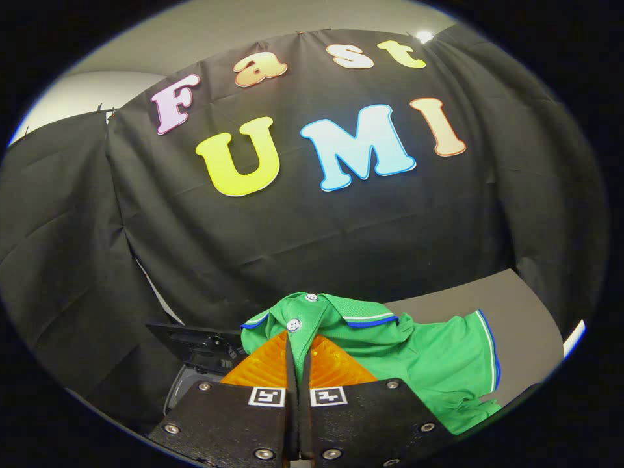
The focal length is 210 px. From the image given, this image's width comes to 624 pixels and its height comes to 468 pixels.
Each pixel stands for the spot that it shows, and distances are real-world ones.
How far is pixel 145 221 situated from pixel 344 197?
32.71 inches

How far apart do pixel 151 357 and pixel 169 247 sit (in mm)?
608

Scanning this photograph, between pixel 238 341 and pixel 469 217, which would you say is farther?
pixel 469 217

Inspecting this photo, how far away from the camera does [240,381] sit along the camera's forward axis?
0.072m

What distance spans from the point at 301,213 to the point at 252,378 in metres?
0.734

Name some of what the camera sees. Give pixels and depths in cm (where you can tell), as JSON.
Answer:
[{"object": "washing machine", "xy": [193, 364], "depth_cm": 42.5}, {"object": "green polo shirt", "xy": [434, 357]}, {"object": "grey bench", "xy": [505, 305]}]

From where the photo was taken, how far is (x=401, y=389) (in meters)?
0.059

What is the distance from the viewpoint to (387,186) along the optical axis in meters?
0.718

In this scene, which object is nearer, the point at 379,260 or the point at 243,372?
the point at 243,372

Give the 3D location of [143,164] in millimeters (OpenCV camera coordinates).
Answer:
(-730, -366, 669)

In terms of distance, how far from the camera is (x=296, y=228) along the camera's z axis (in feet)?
2.636

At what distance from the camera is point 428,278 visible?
81.0 centimetres

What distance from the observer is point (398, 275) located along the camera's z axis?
0.822m

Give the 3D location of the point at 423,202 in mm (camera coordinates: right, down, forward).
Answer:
(416, -138, 711)

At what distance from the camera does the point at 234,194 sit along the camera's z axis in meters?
0.774

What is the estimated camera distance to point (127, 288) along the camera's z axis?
0.622 metres

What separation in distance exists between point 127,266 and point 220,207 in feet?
1.744

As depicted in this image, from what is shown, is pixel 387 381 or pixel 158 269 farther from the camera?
pixel 158 269
